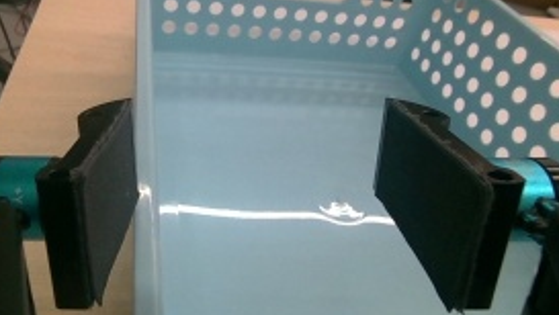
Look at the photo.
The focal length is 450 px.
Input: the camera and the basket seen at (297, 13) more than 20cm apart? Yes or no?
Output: yes
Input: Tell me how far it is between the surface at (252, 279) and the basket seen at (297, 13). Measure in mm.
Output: 194mm
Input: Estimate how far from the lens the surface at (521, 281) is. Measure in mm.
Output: 238mm
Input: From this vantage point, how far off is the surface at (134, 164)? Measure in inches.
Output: 4.0in
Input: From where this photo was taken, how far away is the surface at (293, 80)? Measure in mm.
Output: 319mm
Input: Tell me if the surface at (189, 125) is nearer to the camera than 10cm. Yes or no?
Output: no
